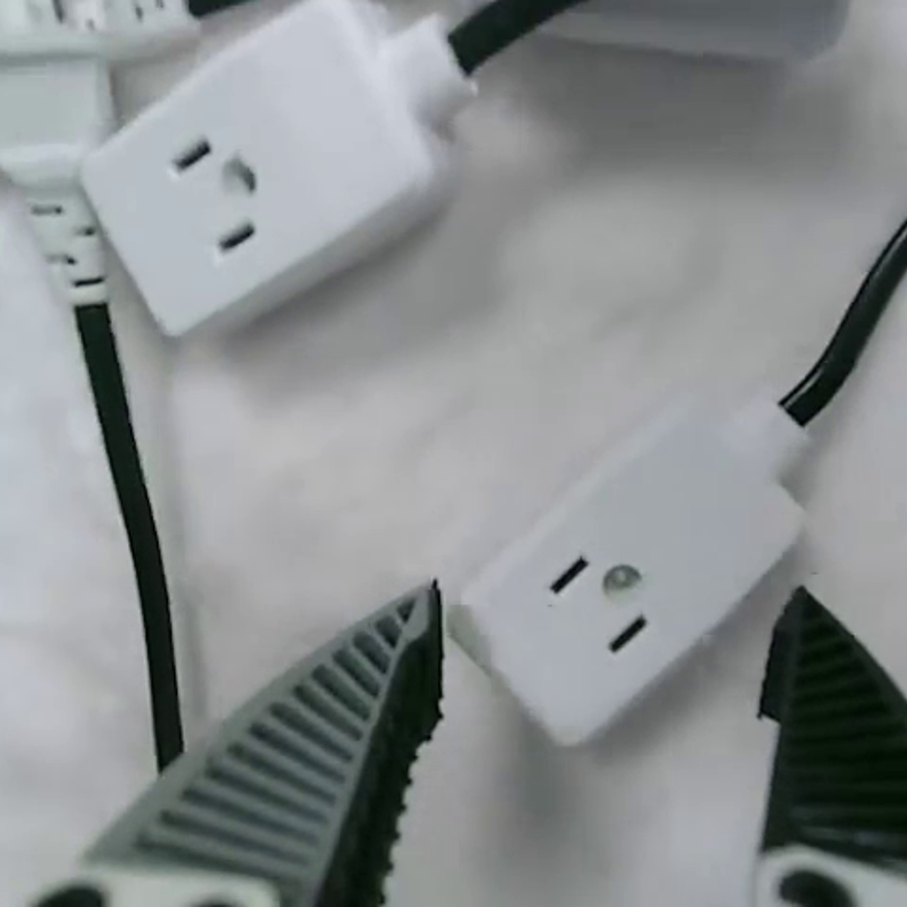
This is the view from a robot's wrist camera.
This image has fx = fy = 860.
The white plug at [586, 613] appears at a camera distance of 12.3cm.
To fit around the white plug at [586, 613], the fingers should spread 2.7cm.
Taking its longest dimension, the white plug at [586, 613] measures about 5.6cm.
